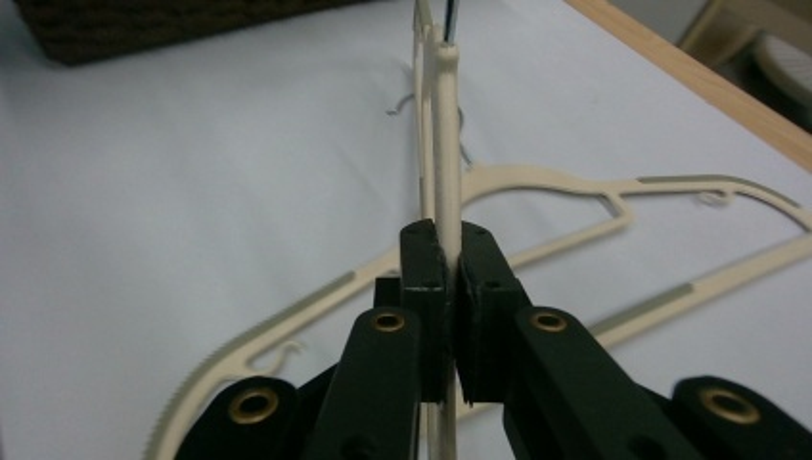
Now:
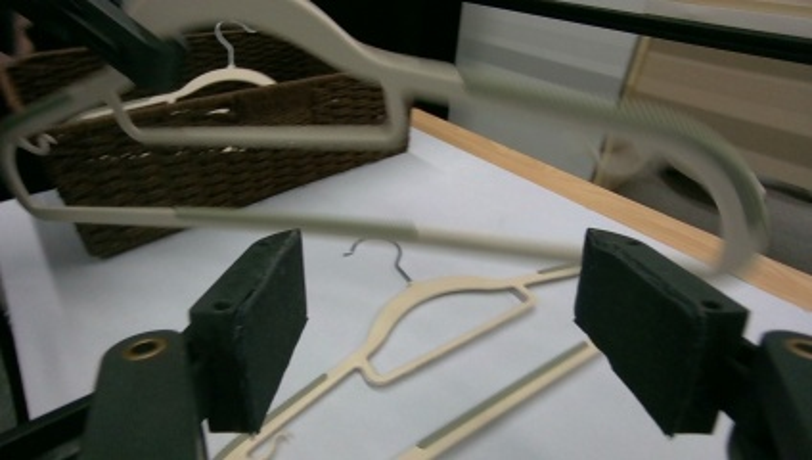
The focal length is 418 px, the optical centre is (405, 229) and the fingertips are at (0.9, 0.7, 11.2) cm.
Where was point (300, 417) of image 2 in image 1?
[316, 324]
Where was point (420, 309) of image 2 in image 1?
[482, 203]
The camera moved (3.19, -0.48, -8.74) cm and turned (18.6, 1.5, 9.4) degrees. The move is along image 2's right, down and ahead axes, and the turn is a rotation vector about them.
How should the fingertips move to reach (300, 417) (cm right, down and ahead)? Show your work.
In image 1: (316, 324)
Lens distortion: small
Without the rotation = (316, 324) rotated by (-18.6, -1.5, -9.4) degrees = (322, 502)
Disparity in y = 502 - 417 = 85 px
Pixels from centre = 502 - 229 = 273 px
Depth = (focal length * move down - pixels from centre * move ahead) / disparity = (418 * (-0.48) - 273 * (-8.74)) / 85 = (-200.64 - (-2386.02)) / 85 = 2185.38 / 85 = 25.7 cm
Right of the camera = (x - centre x) * depth / focal length = (300 - 405) * 25.7 / 418 = -6.5 cm
Down from the camera = (y - centre y) * depth / focal length = (417 - 229) * 25.7 / 418 = 11.6 cm
Offset = (right, down, depth) - fingertips = (-6.5, 11.6, 25.7) - (0.9, 0.7, 11.2) = (-7.4, 10.9, 14.5) cm
Between the fingers? no
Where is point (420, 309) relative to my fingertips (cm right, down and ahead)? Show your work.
In image 1: (482, 203)
Lens distortion: small
Without the rotation = (482, 203) rotated by (-18.6, -1.5, -9.4) degrees = (479, 329)
Disparity in x = 479 - 420 = 59 px
Pixels from centre = 479 - 405 = 74 px
Depth = (focal length * move right - pixels from centre * move ahead) / disparity = (418 * 3.19 - 74 * (-8.74)) / 59 = (1333.42 - (-646.76)) / 59 = 1980.18 / 59 = 33.6 cm
Right of the camera = (x - centre x) * depth / focal length = (420 - 405) * 33.6 / 418 = 1.2 cm
Down from the camera = (y - centre y) * depth / focal length = (309 - 229) * 33.6 / 418 = 6.4 cm
Offset = (right, down, depth) - fingertips = (1.2, 6.4, 33.6) - (0.9, 0.7, 11.2) = (0.3, 5.7, 22.4) cm
Between the fingers? no
